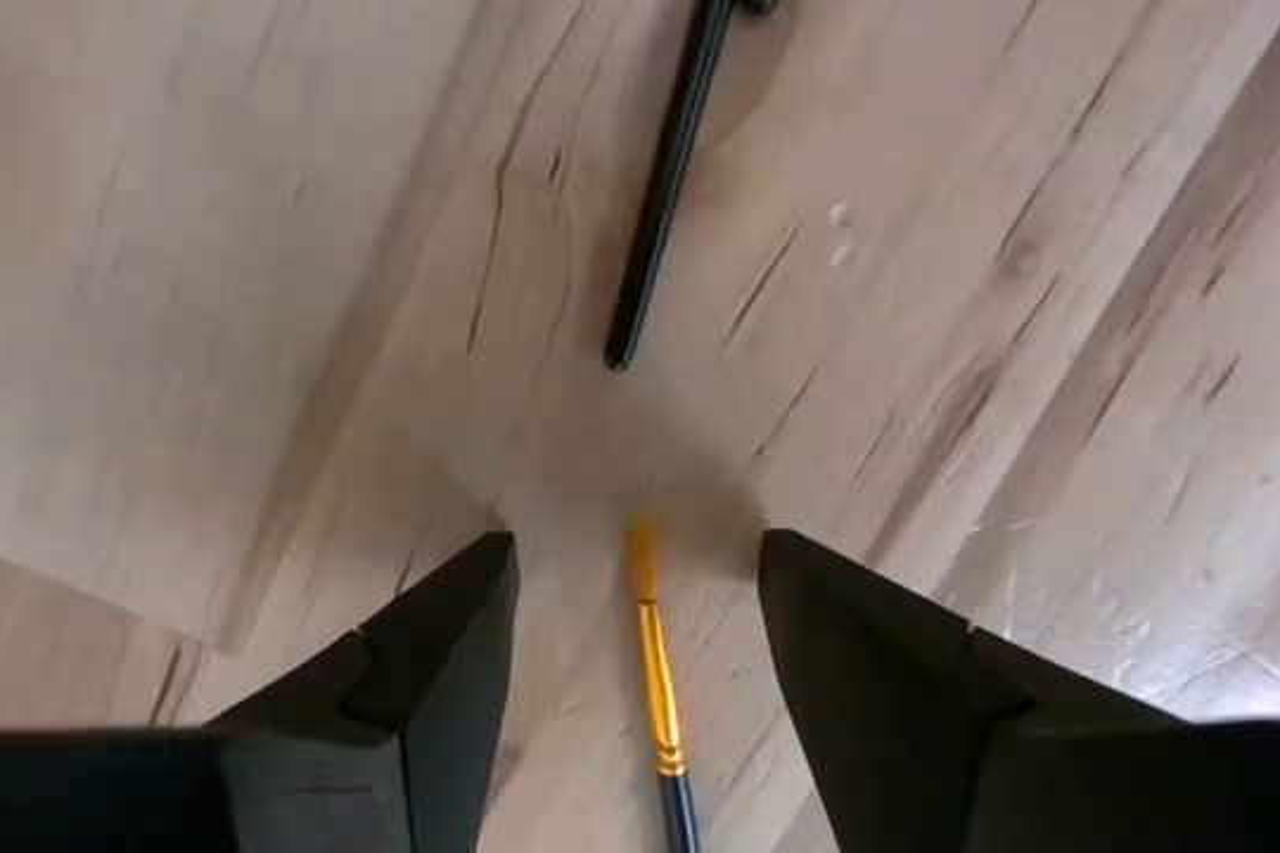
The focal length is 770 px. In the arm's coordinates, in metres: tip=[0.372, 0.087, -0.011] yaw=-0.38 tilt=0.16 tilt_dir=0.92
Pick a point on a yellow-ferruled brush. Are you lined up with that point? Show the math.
Yellow-ferruled brush: at (650, 683)
Going straight down, the gripper lands at: (651, 557)
Error right in the picture ≈ 0.000 m
Error up in the picture ≈ -0.018 m
Picture right, in the arm's axes = (cos(yaw), sin(yaw)) = (cos(-0.38), sin(-0.38)) = (0.929, -0.371)
Picture up, in the arm's axes = (-sin(yaw), cos(yaw)) = (0.371, 0.929)
Move = error right × picture right + error up × picture up = 0.000 × (0.929, -0.371) + (-0.018) × (0.371, 0.929) = (-0.007, -0.017) m
Target = tip + move = (0.372, 0.087) + (-0.007, -0.017) = (0.365, 0.070) m
Length of the move = √((-0.007)² + (-0.017)²) = 0.018 m
Lined up (within 0.02 m)? 0.018 < 0.02, so yes
